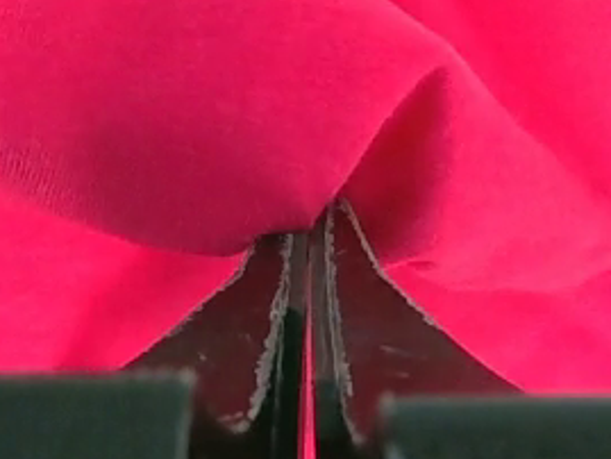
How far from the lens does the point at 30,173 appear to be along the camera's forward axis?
0.163 meters

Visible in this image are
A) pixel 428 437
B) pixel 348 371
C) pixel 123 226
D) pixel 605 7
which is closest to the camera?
pixel 428 437

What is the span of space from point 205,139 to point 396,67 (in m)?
0.036

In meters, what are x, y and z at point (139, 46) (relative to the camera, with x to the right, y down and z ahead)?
(-0.029, -0.032, 0.155)

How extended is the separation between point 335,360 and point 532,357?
163 mm

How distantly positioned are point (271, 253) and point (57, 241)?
9.4 centimetres

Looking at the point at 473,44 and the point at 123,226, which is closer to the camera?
the point at 123,226

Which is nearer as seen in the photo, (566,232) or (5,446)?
(5,446)

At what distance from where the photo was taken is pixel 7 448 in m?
0.034

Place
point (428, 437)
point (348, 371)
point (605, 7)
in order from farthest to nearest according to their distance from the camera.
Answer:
point (605, 7)
point (348, 371)
point (428, 437)

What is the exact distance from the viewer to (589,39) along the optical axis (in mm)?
198

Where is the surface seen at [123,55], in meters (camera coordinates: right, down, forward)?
(-0.032, -0.031, 0.156)

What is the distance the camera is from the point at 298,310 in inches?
3.96

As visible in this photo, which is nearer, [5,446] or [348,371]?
[5,446]

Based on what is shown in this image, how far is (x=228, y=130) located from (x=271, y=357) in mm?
75

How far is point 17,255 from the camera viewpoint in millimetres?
197

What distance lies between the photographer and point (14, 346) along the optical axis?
0.673ft

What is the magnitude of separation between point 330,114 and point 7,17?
6.0cm

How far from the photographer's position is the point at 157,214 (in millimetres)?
161

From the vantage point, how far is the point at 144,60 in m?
0.155

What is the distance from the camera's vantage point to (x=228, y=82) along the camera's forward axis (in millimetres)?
154

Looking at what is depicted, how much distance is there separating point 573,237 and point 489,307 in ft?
0.096

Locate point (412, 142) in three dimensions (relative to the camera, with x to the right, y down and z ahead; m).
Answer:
(0.020, -0.016, 0.163)
